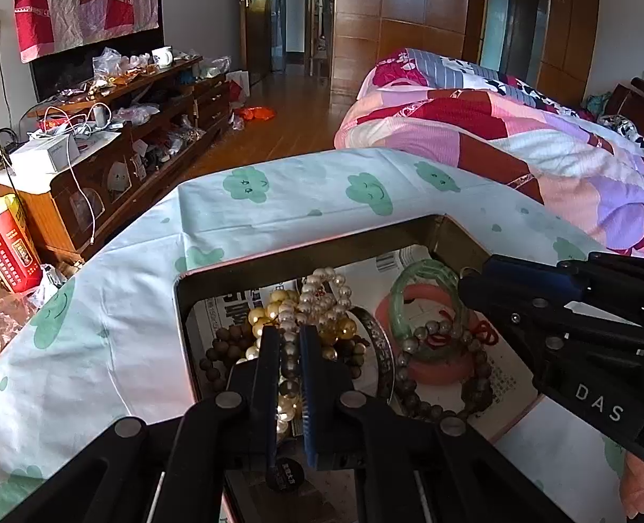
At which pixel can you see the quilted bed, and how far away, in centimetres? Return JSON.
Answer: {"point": [546, 162], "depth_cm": 58}
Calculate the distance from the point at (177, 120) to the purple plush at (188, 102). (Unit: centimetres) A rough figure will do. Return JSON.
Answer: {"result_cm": null}
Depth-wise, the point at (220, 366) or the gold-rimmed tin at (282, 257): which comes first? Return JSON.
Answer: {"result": "point at (220, 366)"}
